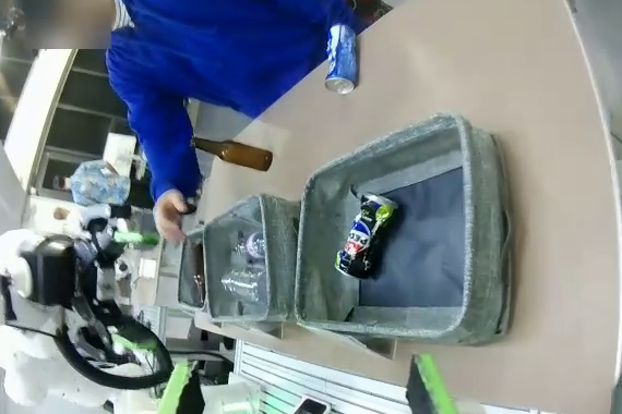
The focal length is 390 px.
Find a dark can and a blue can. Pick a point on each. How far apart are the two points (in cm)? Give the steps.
Dark can: at (366, 235), depth: about 50.3 cm
Blue can: at (339, 59), depth: about 62.5 cm
Difference across the image: about 31.8 cm
Depth difference = 62.5 - 50.3 = 12.2 cm
Total distance = sqrt(difference across the image^2 + depth difference^2) = sqrt(31.8^2 + 12.2^2) = 34.1 cm
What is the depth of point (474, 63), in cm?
42.1
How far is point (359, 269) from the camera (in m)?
0.518
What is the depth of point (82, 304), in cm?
35.1
